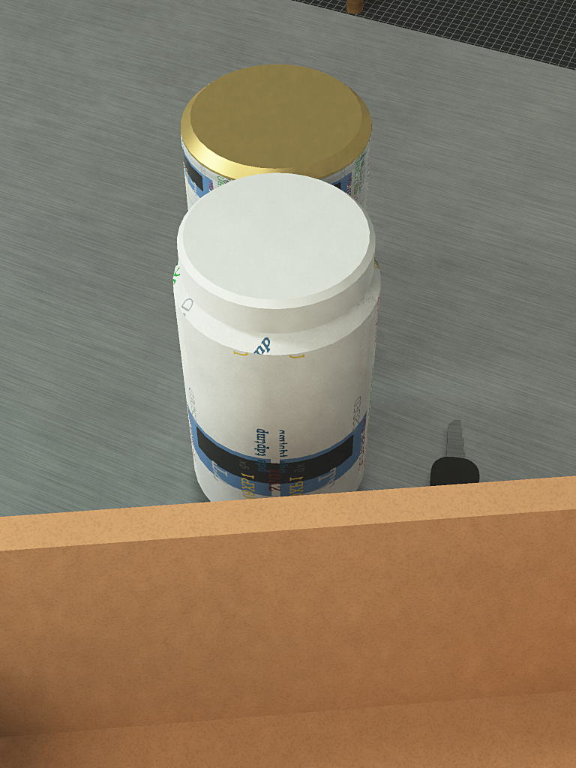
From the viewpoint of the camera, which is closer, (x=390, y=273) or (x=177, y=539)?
(x=177, y=539)

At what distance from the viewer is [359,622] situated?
33.2cm

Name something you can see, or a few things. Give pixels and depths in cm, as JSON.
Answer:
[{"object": "key", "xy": [454, 461], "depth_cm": 44.8}]

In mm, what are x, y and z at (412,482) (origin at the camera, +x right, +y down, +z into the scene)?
(51, 40, 445)

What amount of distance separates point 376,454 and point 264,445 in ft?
0.28

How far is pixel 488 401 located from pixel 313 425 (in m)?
0.12

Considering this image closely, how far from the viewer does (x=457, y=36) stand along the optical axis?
1.81 meters

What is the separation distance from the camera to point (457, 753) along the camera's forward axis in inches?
14.55

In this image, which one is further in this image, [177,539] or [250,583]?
[250,583]

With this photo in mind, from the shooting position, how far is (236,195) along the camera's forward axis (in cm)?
36.5

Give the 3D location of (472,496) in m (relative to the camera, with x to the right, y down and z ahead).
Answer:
(0.050, 0.030, 0.296)

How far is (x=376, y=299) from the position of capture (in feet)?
1.19

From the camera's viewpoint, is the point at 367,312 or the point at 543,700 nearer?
the point at 367,312

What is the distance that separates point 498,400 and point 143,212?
20.4 cm

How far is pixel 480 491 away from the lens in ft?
0.97

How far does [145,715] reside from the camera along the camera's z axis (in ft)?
1.22

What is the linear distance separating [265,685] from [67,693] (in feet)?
0.21

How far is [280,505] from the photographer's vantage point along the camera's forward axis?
0.29 m
